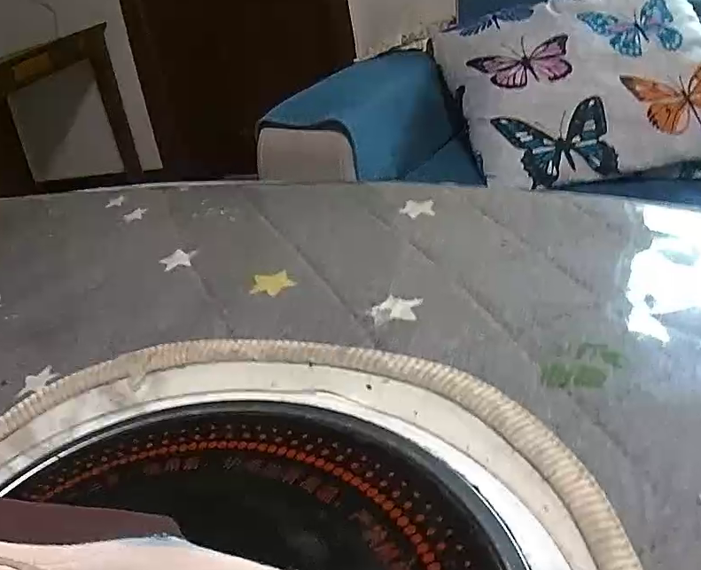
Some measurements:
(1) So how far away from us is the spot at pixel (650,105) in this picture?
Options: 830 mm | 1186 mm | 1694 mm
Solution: 1186 mm
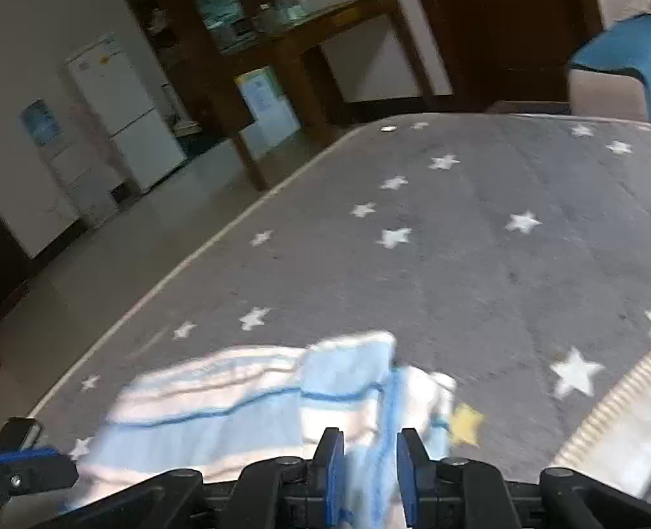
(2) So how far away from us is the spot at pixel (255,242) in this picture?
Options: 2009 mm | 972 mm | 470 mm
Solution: 470 mm
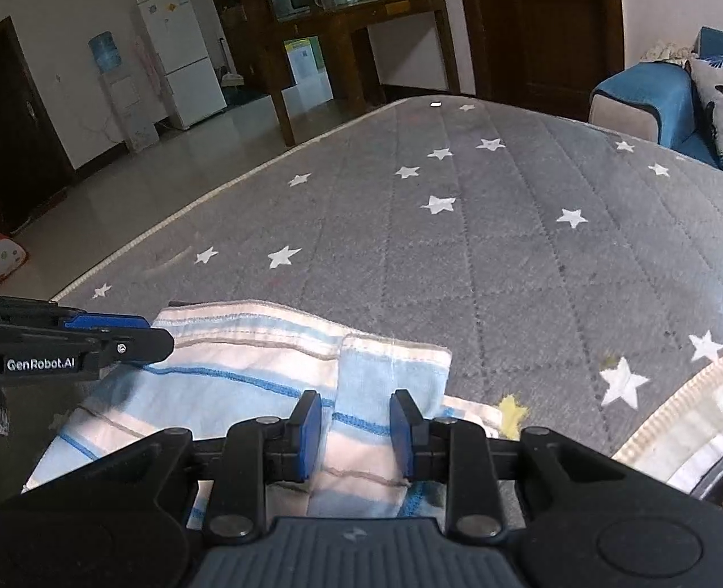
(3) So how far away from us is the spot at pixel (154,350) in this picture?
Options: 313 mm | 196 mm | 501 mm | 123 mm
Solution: 196 mm
